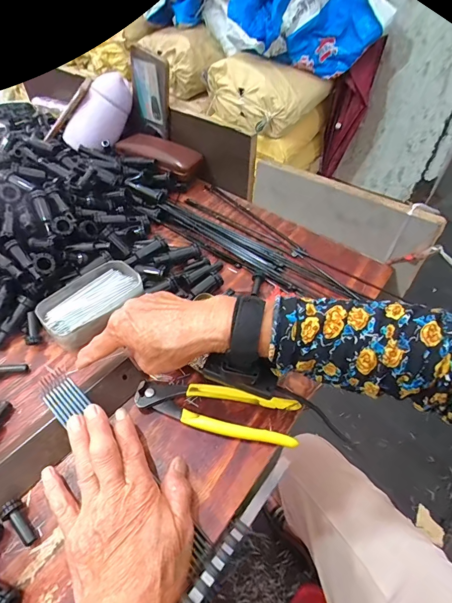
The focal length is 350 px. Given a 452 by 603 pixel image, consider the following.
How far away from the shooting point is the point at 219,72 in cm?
134.7

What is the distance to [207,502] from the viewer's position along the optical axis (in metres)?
0.31

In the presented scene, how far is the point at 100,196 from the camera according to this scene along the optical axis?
545 millimetres

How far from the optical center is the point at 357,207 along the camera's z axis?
474mm

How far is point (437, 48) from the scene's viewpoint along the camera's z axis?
1.19m

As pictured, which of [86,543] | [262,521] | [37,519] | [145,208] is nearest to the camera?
[86,543]

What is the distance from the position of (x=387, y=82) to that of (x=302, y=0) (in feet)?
1.42

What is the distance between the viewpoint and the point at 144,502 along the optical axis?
27.5 centimetres

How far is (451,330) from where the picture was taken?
261 mm

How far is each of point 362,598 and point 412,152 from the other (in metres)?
1.50

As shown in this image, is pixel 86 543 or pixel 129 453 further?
pixel 129 453

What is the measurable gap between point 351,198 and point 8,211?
1.487ft

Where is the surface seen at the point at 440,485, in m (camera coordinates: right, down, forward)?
(0.586, 0.503, 0.967)

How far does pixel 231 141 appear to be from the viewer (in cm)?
54.2

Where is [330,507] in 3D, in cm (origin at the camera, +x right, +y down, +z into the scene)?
(14.2, 28.1, 48.2)

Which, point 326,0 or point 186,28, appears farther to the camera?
point 186,28

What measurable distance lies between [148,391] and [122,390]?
2.6 cm

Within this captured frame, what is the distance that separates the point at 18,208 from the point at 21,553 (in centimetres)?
38.7

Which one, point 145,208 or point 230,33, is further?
point 230,33

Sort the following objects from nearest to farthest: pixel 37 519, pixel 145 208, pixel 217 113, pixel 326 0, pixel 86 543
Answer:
pixel 86 543 < pixel 37 519 < pixel 145 208 < pixel 326 0 < pixel 217 113

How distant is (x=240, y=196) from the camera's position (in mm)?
599

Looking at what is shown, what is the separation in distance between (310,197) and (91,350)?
0.37 metres

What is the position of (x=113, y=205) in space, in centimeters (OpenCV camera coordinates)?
(-17.0, -14.5, 53.6)
